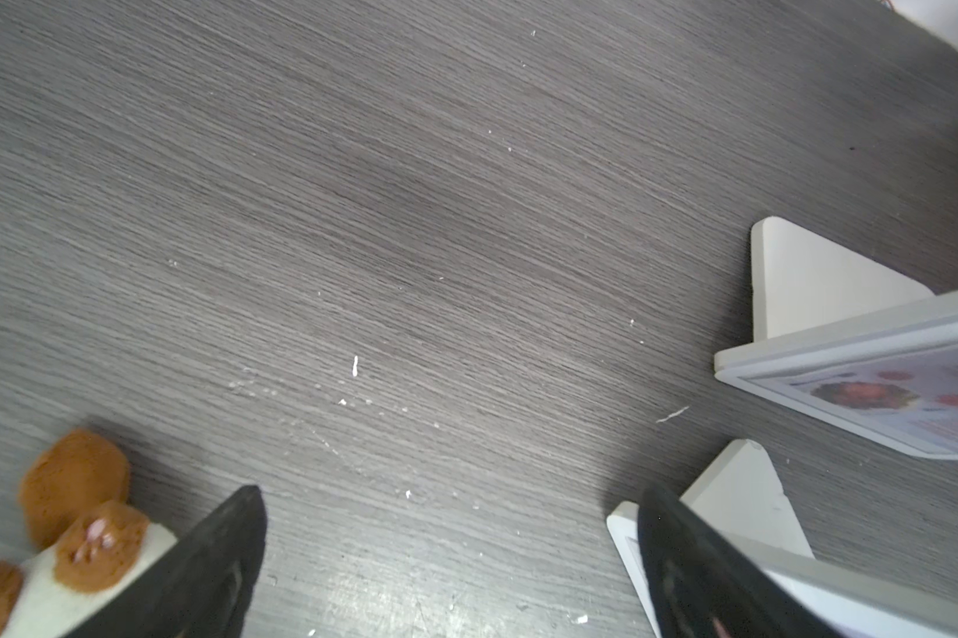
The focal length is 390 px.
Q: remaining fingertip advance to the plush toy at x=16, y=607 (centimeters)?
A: 1.4 cm
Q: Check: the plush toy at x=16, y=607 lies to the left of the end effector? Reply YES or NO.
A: YES
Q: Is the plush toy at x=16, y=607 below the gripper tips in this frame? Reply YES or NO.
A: YES
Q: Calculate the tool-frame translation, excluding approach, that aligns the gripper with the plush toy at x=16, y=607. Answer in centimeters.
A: 15.2 cm left; 7.0 cm down
